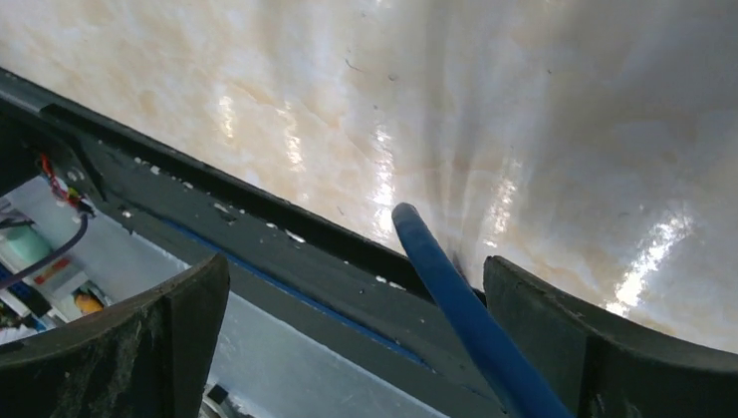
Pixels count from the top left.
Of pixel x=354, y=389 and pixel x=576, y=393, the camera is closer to pixel x=576, y=393.
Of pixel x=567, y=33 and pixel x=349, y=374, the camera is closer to pixel x=567, y=33.
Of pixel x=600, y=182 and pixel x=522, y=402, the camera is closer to pixel x=522, y=402.
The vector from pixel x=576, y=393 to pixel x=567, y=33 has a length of 3.4 in.
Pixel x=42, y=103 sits 13.5 in from the camera.
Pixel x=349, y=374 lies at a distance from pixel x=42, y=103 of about 13.0 in.
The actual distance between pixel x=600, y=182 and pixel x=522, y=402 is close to 3.3 in.
